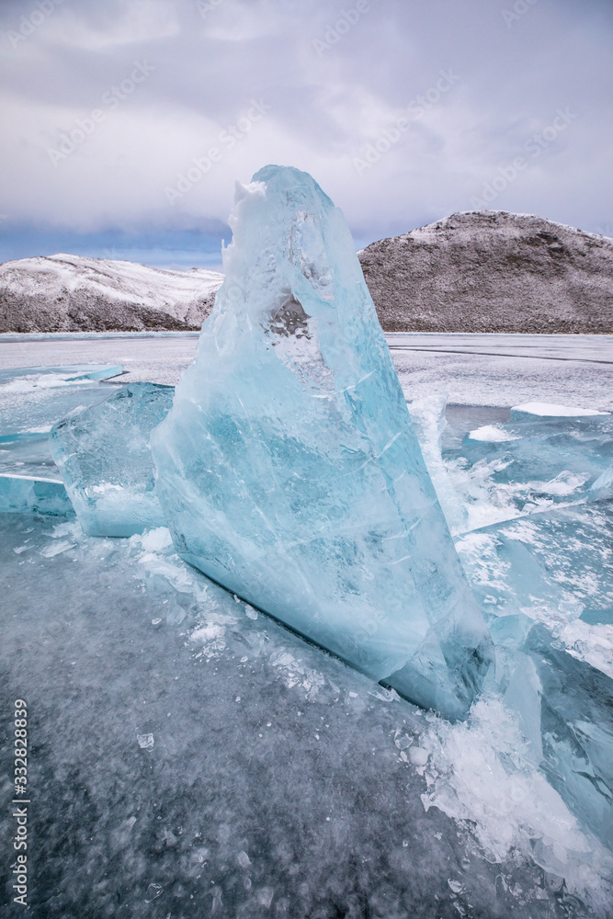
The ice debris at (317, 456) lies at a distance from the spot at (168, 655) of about 55.6 cm.
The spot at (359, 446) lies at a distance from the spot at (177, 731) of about 63.8 cm.
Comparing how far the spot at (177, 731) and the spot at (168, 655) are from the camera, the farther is the spot at (168, 655).
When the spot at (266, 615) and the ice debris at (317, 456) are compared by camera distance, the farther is the spot at (266, 615).
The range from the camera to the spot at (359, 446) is 96.9 cm.
